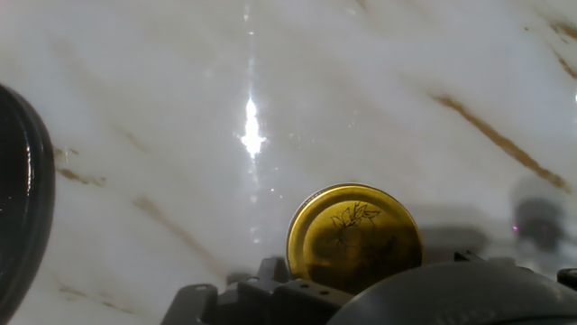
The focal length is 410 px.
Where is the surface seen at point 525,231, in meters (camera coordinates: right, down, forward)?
(0.128, 0.037, 0.227)

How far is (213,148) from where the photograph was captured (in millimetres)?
228

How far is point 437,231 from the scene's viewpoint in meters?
0.226

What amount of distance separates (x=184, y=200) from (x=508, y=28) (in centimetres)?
20.7

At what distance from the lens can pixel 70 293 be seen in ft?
0.736

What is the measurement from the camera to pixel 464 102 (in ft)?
0.753

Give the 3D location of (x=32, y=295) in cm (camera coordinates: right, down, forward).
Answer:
(-14.4, 7.2, 22.4)

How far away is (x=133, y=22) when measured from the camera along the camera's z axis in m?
0.232

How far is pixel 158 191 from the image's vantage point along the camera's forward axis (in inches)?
8.94

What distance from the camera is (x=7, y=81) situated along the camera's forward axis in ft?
0.754

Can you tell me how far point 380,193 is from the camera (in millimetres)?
214

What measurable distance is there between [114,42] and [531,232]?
25.6 centimetres

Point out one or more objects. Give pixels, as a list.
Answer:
- lid (354, 236)

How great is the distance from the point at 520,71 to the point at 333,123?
10.9 cm

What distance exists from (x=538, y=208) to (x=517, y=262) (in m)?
0.032
